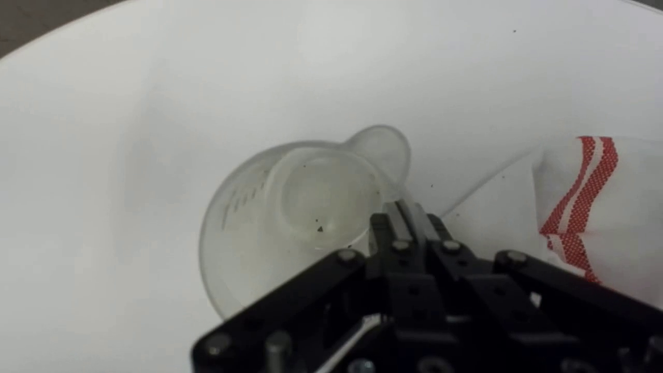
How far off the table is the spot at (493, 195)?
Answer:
Around 0.030 m
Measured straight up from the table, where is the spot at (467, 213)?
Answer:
Around 0.029 m
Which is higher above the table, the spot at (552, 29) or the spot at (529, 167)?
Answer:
The spot at (529, 167)
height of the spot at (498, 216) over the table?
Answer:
Around 0.033 m
